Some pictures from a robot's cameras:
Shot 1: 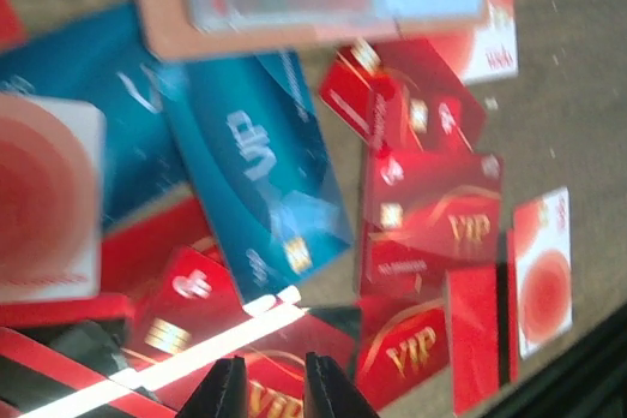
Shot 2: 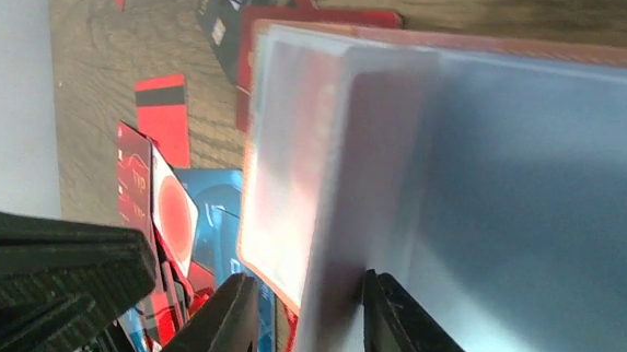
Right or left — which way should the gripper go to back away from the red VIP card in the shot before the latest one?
Left
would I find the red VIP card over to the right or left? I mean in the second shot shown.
Left
